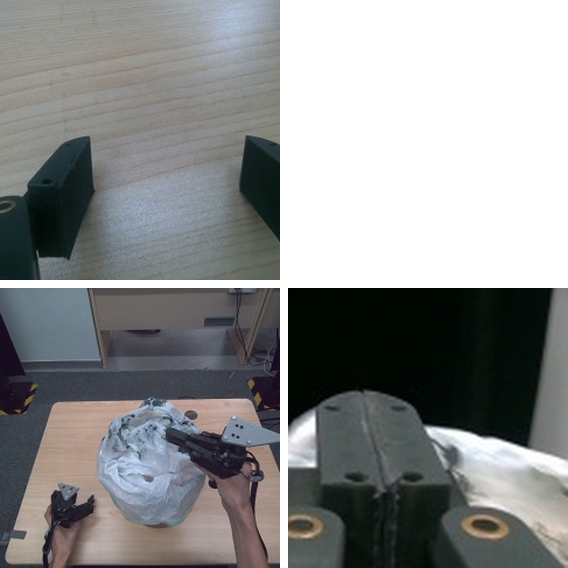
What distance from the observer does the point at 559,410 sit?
6.120 ft

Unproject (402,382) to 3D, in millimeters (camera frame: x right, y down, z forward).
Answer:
(-81, -136, 1658)

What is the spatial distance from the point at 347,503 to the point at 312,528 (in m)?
0.010

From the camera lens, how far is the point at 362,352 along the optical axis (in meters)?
1.552

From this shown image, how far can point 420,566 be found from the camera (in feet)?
0.282

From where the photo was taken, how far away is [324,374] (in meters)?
1.509

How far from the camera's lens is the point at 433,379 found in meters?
1.696

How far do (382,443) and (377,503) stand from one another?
0.051 ft

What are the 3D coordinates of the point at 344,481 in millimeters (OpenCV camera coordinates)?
(-13, 8, 82)

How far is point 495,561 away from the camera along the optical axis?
0.069 metres

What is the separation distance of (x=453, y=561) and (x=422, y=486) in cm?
1.6

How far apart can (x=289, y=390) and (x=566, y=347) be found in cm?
87.4

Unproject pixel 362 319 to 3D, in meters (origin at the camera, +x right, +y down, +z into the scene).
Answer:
(-0.185, -0.303, 1.519)

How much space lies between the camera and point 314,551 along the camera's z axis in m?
0.066

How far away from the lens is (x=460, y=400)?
1.710 metres

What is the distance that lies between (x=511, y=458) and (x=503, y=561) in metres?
0.158

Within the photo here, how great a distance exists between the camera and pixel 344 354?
152.2cm
